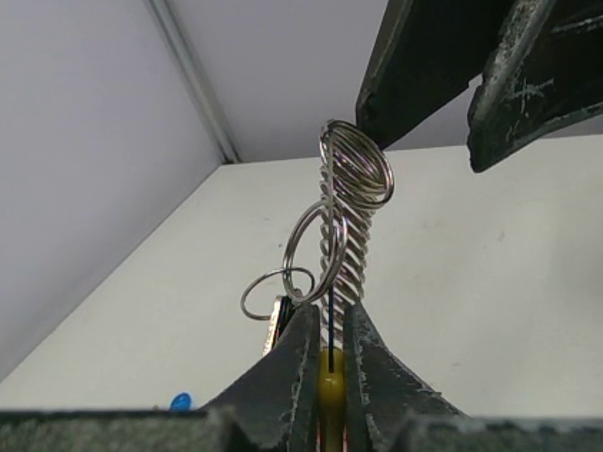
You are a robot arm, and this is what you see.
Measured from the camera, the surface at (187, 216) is 877 mm away.
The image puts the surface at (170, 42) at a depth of 936 mm.
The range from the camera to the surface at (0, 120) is 713 mm.
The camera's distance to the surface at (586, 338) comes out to 428 mm.
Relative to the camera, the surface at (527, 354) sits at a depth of 437 mm.
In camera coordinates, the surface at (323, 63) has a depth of 852 mm.
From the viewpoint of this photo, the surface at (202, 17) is 906 mm away.
